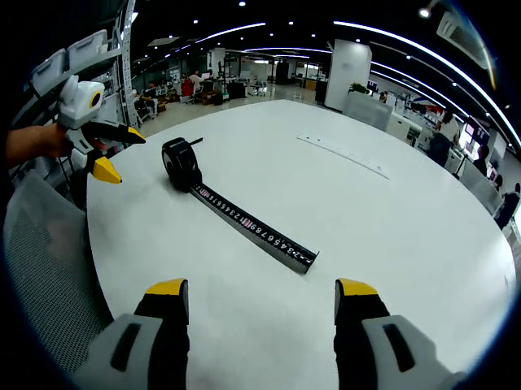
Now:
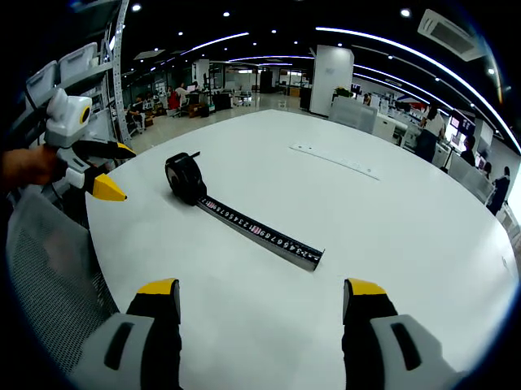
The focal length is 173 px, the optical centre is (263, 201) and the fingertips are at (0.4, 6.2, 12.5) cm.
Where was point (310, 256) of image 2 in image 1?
[302, 257]
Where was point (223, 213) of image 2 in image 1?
[215, 202]
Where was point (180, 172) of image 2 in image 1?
[174, 158]
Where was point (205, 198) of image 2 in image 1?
[199, 186]
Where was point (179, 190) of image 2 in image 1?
[173, 176]
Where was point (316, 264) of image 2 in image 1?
[307, 267]
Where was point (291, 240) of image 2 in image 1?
[282, 237]
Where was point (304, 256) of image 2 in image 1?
[295, 257]
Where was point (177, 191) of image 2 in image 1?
[172, 177]
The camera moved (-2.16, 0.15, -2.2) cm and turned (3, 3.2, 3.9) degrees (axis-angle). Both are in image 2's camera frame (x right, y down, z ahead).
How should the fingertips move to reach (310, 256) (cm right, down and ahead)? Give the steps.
In image 1: (302, 257)
Lens distortion: too large to triangulate
Estimated depth: about 21.2 cm
Right of the camera: about 6.2 cm
Down from the camera: about 7.2 cm
Offset = (right, down, depth) - fingertips = (6.2, 7.2, 21.2) - (0.4, 6.2, 12.5) = (5.8, 1.0, 8.7) cm
Between the fingers? no
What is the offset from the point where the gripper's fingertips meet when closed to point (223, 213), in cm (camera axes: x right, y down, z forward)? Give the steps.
In image 1: (215, 202)
Lens distortion: small
Without the rotation = (215, 202) rotated by (-3, -3.2, -3.9) degrees = (205, 215)
Disparity in x = 205 - 223 = -18 px
Pixels from centre = 205 - 263 = -58 px
Depth = (focal length * move right - pixels from centre * move ahead) / disparity = (173 * (-2.16) - (-58) * (-2.2)) / (-18) = (-373.68 - 127.6) / (-18) = -501.28 / (-18) = 27.8 cm
Right of the camera: about -6.6 cm
Down from the camera: about 2.0 cm
Offset = (right, down, depth) - fingertips = (-6.6, 2.0, 27.8) - (0.4, 6.2, 12.5) = (-7.0, -4.2, 15.3) cm
Between the fingers? no
